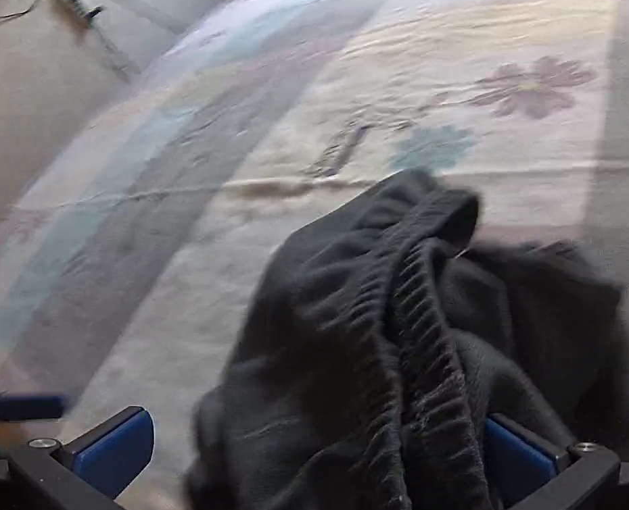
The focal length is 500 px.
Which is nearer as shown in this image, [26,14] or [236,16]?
[236,16]

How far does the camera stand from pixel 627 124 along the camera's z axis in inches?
11.78

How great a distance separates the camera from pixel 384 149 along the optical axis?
42.1 centimetres

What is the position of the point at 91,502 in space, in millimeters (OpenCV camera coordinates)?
(-35, 38, 66)

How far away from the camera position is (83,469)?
9.3 cm

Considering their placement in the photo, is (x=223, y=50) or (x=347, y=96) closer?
(x=347, y=96)

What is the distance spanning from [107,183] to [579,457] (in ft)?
2.545

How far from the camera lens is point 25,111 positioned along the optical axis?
1590 millimetres

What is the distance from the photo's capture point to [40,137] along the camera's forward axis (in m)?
1.646

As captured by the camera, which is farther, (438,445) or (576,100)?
(576,100)

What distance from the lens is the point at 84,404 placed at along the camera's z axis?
0.389 meters

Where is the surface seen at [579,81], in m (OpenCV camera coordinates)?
(0.216, -0.148, 0.357)

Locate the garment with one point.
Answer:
[402,361]

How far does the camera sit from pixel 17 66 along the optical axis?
1543mm

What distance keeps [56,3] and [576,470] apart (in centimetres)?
214.5

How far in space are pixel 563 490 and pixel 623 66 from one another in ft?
1.309

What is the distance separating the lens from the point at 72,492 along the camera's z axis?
0.068 metres

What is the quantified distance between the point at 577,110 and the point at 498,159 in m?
0.080
